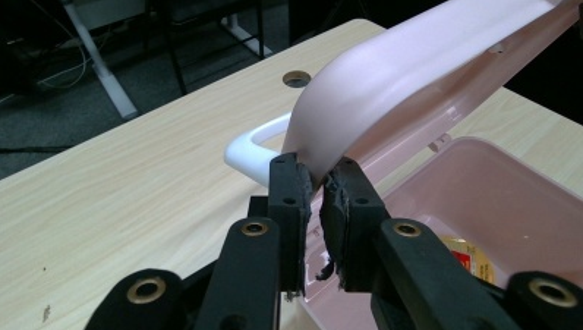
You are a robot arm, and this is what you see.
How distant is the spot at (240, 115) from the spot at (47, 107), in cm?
Approx. 141.7 cm.

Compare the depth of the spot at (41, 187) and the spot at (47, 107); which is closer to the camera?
The spot at (41, 187).

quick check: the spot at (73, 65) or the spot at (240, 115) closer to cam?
The spot at (240, 115).

